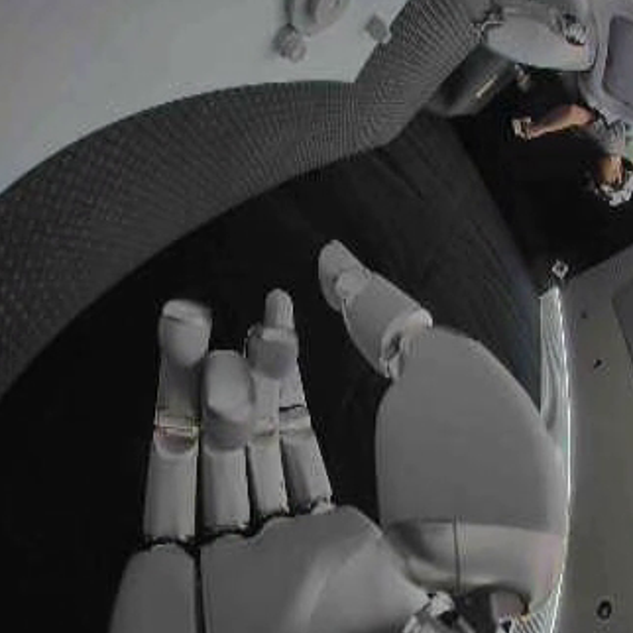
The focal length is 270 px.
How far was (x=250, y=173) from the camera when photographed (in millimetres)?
327

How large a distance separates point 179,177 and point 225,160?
2.22 inches

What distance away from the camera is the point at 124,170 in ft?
0.528

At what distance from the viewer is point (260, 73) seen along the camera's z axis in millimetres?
195

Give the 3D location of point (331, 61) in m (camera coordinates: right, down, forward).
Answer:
(0.012, -0.224, 0.245)

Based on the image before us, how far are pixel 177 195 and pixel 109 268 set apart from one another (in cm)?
9.0

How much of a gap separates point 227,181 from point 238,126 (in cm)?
7.1

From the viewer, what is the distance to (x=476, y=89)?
1.094 m

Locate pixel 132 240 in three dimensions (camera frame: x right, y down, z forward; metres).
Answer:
(-0.181, -0.064, 0.226)

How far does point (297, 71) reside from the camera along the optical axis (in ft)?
0.741

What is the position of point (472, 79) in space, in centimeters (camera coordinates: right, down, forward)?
(78.1, -102.1, 105.0)

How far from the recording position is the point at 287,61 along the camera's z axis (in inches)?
8.06

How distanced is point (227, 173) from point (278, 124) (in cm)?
7.4

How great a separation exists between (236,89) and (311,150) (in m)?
0.237

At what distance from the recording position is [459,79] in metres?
1.081

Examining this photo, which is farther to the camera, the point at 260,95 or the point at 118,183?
the point at 260,95

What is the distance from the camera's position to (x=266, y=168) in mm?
347

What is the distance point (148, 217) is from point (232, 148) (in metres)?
0.102

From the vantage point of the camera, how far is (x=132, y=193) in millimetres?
185

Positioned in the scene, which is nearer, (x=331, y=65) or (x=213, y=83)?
(x=213, y=83)
